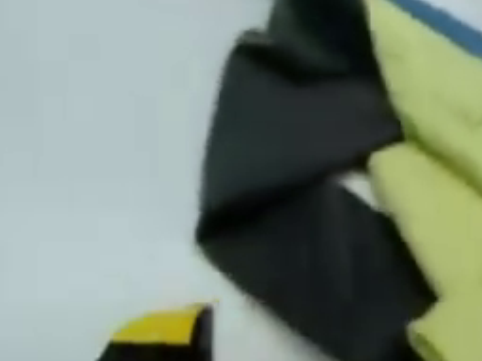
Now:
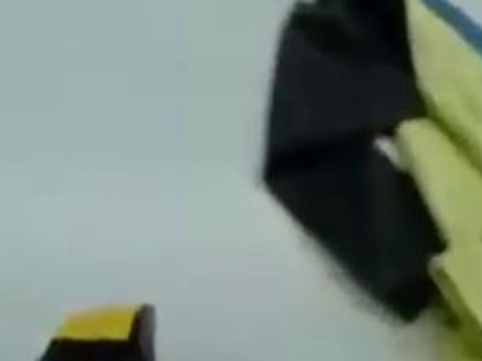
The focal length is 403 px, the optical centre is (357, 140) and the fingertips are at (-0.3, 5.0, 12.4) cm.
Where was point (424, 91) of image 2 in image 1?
[400, 111]
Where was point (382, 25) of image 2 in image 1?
[345, 43]
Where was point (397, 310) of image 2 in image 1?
out of view
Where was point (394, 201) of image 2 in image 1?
[368, 250]
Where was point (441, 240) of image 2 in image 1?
[433, 291]
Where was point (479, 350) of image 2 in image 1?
out of view
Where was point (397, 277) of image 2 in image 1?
[378, 344]
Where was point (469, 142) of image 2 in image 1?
[461, 163]
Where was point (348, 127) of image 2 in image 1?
[306, 168]
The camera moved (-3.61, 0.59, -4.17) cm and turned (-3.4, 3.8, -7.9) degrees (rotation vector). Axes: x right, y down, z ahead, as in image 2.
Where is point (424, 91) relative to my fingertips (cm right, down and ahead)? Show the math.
Match in image 1: (400, 111)
Lens distortion: small
With the camera's turn undone = (400, 111) rotated by (3.4, -3.8, 7.9) degrees = (379, 91)
Disparity in x = 379 − 424 = -45 px
Pixels from centre = 379 − 357 = 22 px
Depth = (focal length × move right − pixels from centre × move ahead) / disparity = (403 × (-3.61) − 22 × (-4.17)) / (-45) = (-1454.83 − (-91.74)) / (-45) = -1363.09 / (-45) = 30.3 cm
Right of the camera = (x − centre x) × depth / focal length = (424 − 357) × 30.3 / 403 = 5.0 cm
Down from the camera = (y − centre y) × depth / focal length = (91 − 140) × 30.3 / 403 = -3.7 cm
Offset = (right, down, depth) − fingertips = (5.0, -3.7, 30.3) − (-0.3, 5.0, 12.4) = (5.3, -8.7, 17.9) cm
Between the fingers? no
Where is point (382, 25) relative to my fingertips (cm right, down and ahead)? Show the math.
Match in image 1: (345, 43)
Lens distortion: small
With the camera's turn undone = (345, 43) rotated by (3.4, -3.8, 7.9) degrees = (333, 14)
Disparity in x = 333 − 382 = -49 px
Pixels from centre = 333 − 357 = -24 px
Depth = (focal length × move right − pixels from centre × move ahead) / disparity = (403 × (-3.61) − (-24) × (-4.17)) / (-49) = (-1454.83 − 100.08) / (-49) = -1554.91 / (-49) = 31.7 cm
Right of the camera ≈ 2.0 cm
Down from the camera ≈ -9.3 cm
Offset = (right, down, depth) − fingertips = (2.0, -9.3, 31.7) − (-0.3, 5.0, 12.4) = (2.3, -14.3, 19.3) cm
Between the fingers? no
